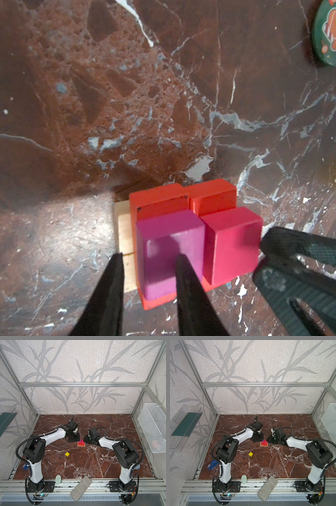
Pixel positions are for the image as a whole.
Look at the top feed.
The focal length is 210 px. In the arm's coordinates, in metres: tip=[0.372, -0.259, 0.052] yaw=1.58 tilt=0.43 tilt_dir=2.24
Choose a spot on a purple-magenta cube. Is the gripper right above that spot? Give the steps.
Purple-magenta cube: at (168, 236)
Spot straight below the gripper: (150, 269)
Offset right in the image: about 0.008 m
Offset up in the image: about 0.014 m
Image right, in the arm's axes = (cos(yaw), sin(yaw)) = (cos(1.58), sin(1.58)) = (-0.009, 1.000)
Image up, in the arm's axes = (-sin(yaw), cos(yaw)) = (-1.000, -0.009)
Move = offset right * image right + offset up * image up = 0.008 * (-0.009, 1.000) + 0.014 * (-1.000, -0.009) = (-0.014, 0.008) m
Goal = tip + move = (0.372, -0.259) + (-0.014, 0.008) = (0.358, -0.251) m
Distance to move = sqrt((-0.014)^2 + 0.008^2) = 0.016 m
Lined up (within 0.02 m)? 0.016 < 0.02, so yes
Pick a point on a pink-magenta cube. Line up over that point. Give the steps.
Pink-magenta cube: at (230, 239)
Spot straight below the gripper: (150, 269)
Offset right in the image: about 0.041 m
Offset up in the image: about 0.006 m
Image right, in the arm's axes = (cos(yaw), sin(yaw)) = (cos(1.58), sin(1.58)) = (-0.009, 1.000)
Image up, in the arm's axes = (-sin(yaw), cos(yaw)) = (-1.000, -0.009)
Move = offset right * image right + offset up * image up = 0.041 * (-0.009, 1.000) + 0.006 * (-1.000, -0.009) = (-0.006, 0.041) m
Goal = tip + move = (0.372, -0.259) + (-0.006, 0.041) = (0.366, -0.218) m
Distance to move = sqrt((-0.006)^2 + 0.041^2) = 0.041 m
Lined up before the move (within 0.02 m)? 0.041 >= 0.02, so no
